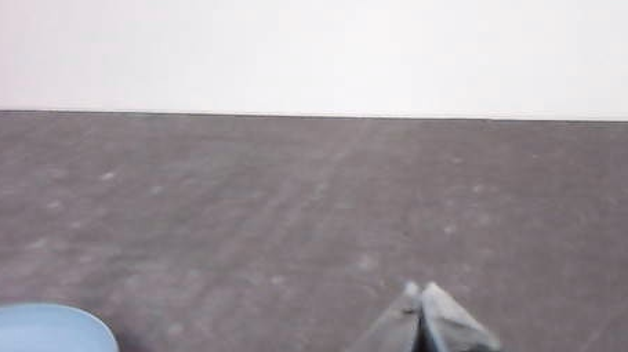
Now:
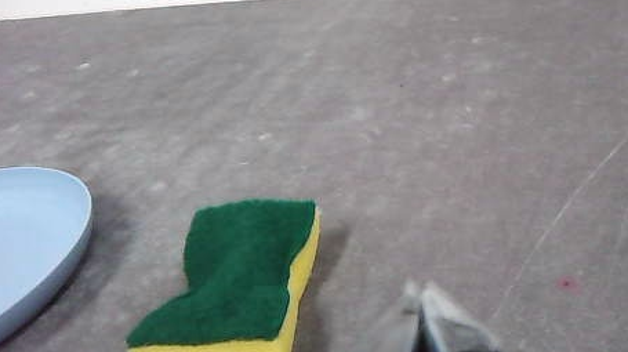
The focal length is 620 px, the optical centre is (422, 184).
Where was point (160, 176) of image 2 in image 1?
[178, 316]
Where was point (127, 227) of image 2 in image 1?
out of view
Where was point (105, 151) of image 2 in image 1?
[127, 281]
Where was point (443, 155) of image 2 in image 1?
hidden
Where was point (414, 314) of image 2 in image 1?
on the gripper
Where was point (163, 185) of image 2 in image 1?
[181, 328]
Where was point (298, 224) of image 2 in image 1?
out of view
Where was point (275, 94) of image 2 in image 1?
[288, 230]
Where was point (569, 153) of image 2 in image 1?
[556, 332]
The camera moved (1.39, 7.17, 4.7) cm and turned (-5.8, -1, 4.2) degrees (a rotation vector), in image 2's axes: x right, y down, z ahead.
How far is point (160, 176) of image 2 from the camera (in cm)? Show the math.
In image 1: (178, 316)
Lens distortion: small
With the camera's turn undone = (178, 316) rotated by (5.8, 1, -4.2) degrees = (202, 268)
Shift in y = 268 - 176 = 92 px
Pixels from centre = 268 - 184 = 84 px
Depth = (focal length · move down - pixels from centre · move ahead) / shift = (620 · 7.17 - 84 · 4.7) / 92 = (4445.4 - 394.8) / 92 = 4050.6 / 92 = 44.0 cm
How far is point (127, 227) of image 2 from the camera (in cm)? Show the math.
In image 1: out of view, so can't triangulate
Depth ≈ 39.9 cm
